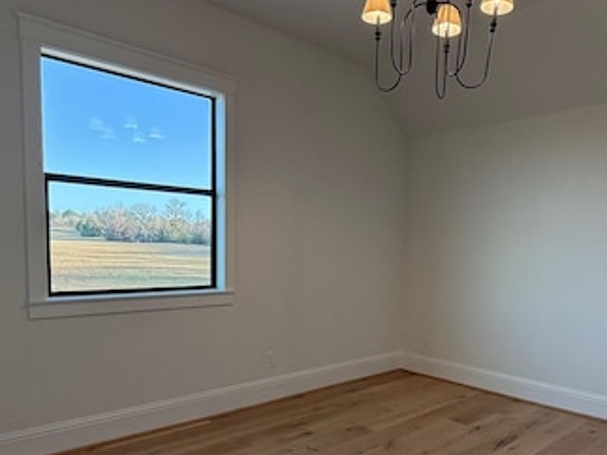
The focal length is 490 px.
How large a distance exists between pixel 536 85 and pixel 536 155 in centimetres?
57

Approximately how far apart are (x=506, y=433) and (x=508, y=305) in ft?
4.35

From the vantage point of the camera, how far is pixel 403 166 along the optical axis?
5.18 m

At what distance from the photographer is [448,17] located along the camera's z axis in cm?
230

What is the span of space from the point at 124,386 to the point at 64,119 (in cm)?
170

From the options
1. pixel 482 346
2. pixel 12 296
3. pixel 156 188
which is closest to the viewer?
pixel 12 296

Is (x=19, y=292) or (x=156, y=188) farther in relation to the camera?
(x=156, y=188)

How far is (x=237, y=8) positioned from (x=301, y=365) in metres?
2.84

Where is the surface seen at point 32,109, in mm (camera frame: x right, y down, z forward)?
(-1495, -630, 3012)

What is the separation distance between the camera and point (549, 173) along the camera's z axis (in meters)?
4.04

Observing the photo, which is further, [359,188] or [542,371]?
[359,188]

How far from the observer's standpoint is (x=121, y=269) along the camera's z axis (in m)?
3.38

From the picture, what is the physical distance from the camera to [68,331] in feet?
10.1

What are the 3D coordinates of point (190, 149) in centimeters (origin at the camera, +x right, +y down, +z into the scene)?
(-79, -53, 374)

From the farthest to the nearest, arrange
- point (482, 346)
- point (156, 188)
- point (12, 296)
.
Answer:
point (482, 346) → point (156, 188) → point (12, 296)

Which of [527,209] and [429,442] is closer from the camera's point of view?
[429,442]

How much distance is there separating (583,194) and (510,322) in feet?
4.08

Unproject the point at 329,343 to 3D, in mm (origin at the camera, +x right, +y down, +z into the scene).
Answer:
(259, 1088, 4458)

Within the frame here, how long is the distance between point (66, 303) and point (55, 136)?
998 millimetres

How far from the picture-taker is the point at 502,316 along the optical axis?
4.27m

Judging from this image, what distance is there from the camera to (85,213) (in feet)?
10.7

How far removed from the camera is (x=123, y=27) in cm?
336

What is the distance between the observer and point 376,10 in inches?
91.0
